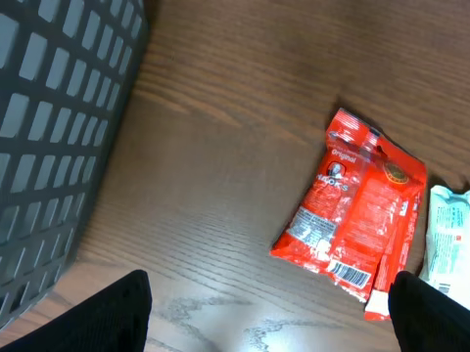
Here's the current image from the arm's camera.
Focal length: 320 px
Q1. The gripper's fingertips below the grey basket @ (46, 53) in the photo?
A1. Yes.

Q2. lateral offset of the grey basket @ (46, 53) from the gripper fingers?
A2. 13.3 centimeters left, more or less.

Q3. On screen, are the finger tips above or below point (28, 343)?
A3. In the shot, the finger tips are above point (28, 343).

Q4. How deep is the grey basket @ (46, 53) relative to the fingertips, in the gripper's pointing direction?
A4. Looks like 13.1 centimeters.

